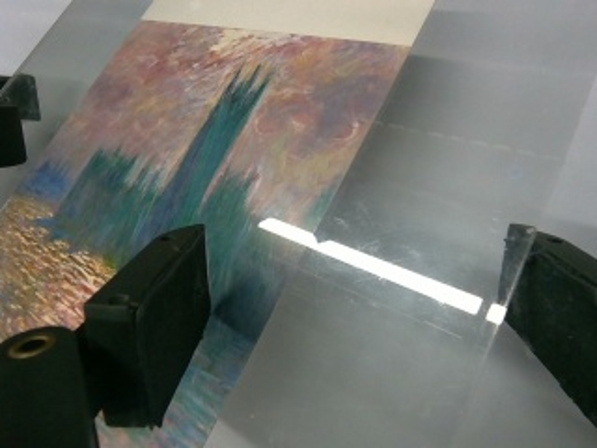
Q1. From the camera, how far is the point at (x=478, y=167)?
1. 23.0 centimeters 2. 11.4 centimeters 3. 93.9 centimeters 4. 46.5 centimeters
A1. 2

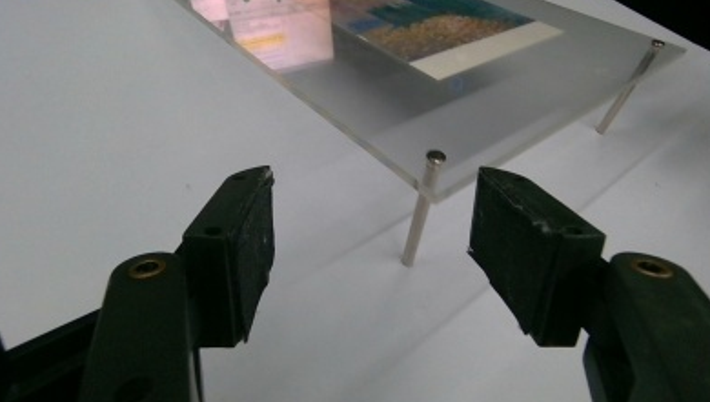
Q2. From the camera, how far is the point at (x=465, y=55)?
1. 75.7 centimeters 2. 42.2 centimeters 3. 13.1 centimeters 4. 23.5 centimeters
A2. 4

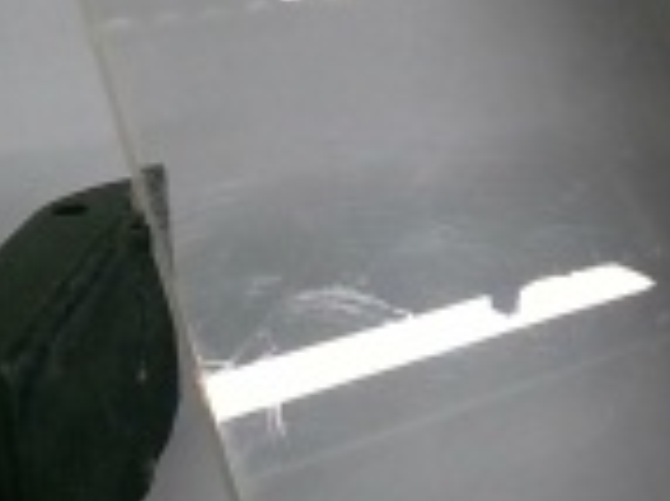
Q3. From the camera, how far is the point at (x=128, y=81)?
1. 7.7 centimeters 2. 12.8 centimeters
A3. 2

